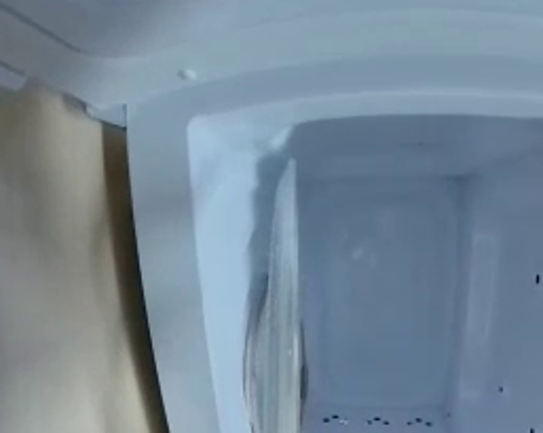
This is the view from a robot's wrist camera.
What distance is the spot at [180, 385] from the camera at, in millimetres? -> ~120 mm.
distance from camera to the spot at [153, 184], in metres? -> ~0.120 m.
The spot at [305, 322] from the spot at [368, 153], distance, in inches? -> ~8.2 in.
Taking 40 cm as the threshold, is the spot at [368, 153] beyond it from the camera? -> No.
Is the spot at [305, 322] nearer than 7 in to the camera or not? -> No.
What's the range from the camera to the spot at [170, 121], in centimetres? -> ~11.6 cm.
